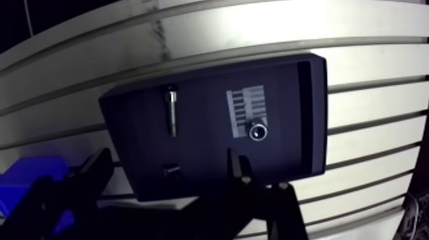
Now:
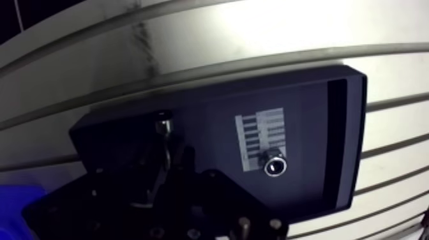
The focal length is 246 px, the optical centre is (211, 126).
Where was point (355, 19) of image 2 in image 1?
[321, 18]
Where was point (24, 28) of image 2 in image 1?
[62, 20]
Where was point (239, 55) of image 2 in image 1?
[230, 46]
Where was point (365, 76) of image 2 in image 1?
[324, 59]
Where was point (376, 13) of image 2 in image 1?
[338, 13]
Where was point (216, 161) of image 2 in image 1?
[212, 127]
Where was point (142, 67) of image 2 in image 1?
[158, 53]
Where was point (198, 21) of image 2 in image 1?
[200, 20]
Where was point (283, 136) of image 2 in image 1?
[264, 109]
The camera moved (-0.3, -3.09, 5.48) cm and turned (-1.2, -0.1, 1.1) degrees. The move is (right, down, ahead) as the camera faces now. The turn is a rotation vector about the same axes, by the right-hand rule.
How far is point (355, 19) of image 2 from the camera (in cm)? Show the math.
Same point in image 1: (321, 18)
Lens distortion: too large to triangulate
Depth ~ 14.5 cm
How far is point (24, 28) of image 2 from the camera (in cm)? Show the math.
Same point in image 1: (62, 20)
Lens distortion: too large to triangulate
Depth ~ 14.6 cm
